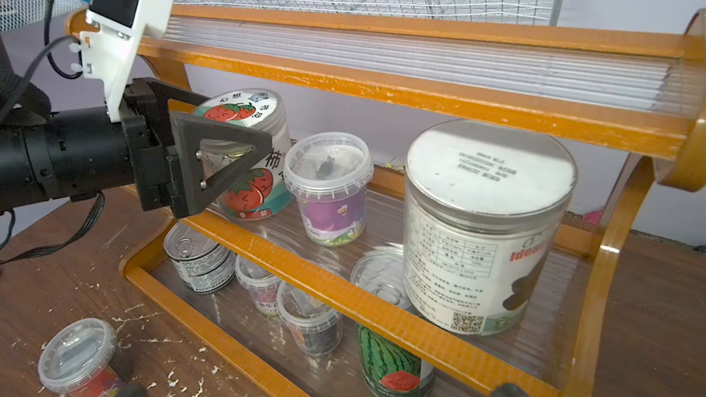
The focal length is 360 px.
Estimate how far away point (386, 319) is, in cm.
23.9
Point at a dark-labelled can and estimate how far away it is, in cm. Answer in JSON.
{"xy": [202, 259], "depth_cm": 42.0}
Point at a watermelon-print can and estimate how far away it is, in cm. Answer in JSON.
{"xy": [399, 375], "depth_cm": 29.9}
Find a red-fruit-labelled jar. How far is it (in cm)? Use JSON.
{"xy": [77, 368], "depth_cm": 35.3}
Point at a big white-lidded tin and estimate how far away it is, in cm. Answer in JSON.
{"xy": [488, 178], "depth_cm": 18.5}
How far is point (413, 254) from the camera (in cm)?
22.0
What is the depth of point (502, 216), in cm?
16.7
